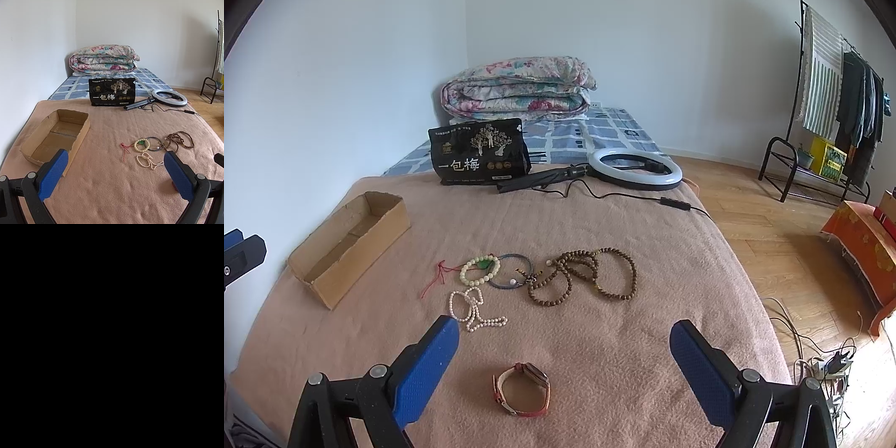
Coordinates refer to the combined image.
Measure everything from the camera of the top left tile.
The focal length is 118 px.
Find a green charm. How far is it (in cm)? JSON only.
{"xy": [141, 142], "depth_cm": 42.4}
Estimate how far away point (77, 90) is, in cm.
84.6
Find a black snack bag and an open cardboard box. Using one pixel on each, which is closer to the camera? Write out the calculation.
Black snack bag: pixel (112, 94), depth ≈ 59.8 cm
Open cardboard box: pixel (57, 134), depth ≈ 43.1 cm
Comparison: 43.1 < 59.8
Answer: open cardboard box
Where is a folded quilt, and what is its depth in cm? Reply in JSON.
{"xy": [104, 61], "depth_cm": 114.3}
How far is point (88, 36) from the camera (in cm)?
134.8
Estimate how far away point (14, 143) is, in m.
0.367
